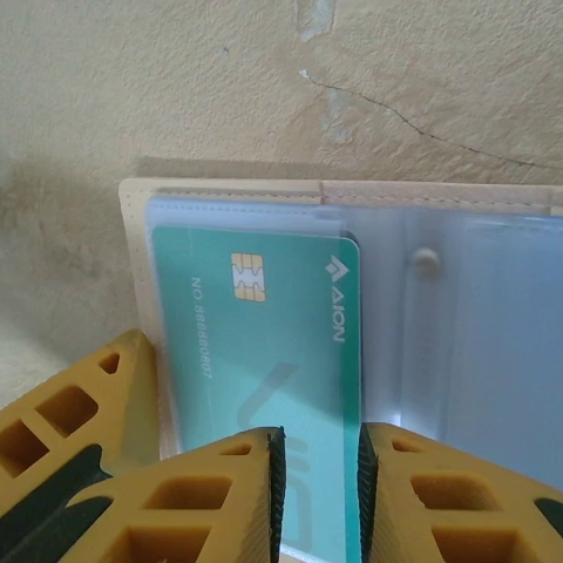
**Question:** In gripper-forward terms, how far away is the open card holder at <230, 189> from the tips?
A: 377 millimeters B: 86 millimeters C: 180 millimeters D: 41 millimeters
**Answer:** D

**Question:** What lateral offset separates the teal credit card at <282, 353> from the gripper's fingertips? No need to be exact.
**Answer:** 10 millimeters to the left

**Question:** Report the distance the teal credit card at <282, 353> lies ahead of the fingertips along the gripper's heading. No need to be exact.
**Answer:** 21 millimeters

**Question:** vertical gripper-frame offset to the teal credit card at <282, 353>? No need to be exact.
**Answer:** 7 millimeters up

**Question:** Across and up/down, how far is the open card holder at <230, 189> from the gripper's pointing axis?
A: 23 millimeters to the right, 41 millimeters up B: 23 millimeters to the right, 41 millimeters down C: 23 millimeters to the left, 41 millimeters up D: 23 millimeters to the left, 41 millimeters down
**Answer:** C

